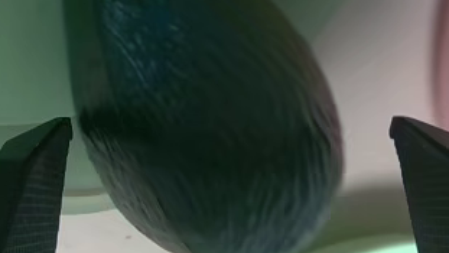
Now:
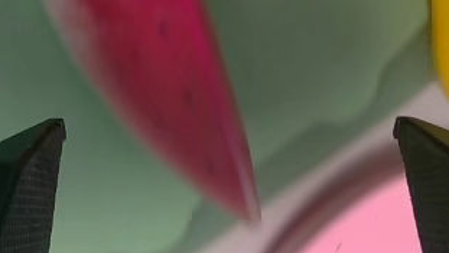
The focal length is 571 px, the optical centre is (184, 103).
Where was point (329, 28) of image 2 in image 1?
out of view
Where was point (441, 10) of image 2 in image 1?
out of view
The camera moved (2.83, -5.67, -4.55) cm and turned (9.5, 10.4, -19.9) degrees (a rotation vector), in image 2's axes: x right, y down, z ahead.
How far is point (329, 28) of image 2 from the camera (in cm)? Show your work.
In image 1: out of view, so can't triangulate
Estimated depth: about 21.3 cm
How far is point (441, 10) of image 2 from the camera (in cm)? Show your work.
In image 1: out of view, so can't triangulate
Estimated depth: about 22.3 cm
